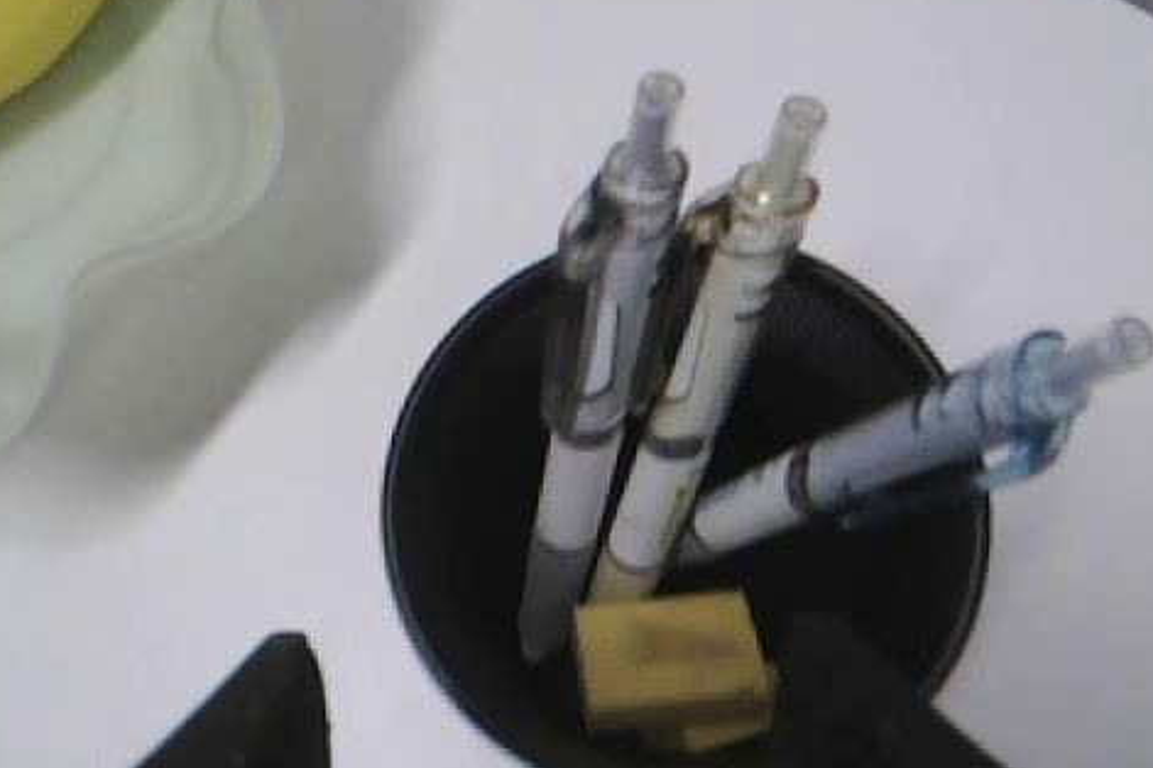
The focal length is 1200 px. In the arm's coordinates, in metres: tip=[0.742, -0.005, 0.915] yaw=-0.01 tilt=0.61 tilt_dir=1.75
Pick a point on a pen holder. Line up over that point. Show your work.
Pen holder: pixel (838, 353)
Where the gripper would land: (603, 704)
Error right in the image ≈ 0.037 m
Error up in the image ≈ 0.052 m
Image right, in the arm's axes = (cos(yaw), sin(yaw)) = (cos(-0.01), sin(-0.01)) = (1.000, -0.010)
Image up, in the arm's axes = (-sin(yaw), cos(yaw)) = (0.010, 1.000)
Move = error right × image right + error up × image up = 0.037 × (1.000, -0.010) + 0.052 × (0.010, 1.000) = (0.038, 0.052) m
Goal = tip + move = (0.742, -0.005) + (0.038, 0.052) = (0.780, 0.047) m
Length of the move = √(0.038² + 0.052²) = 0.064 m
Already lined up (within 0.02 m)? 0.064 ≥ 0.02, so no
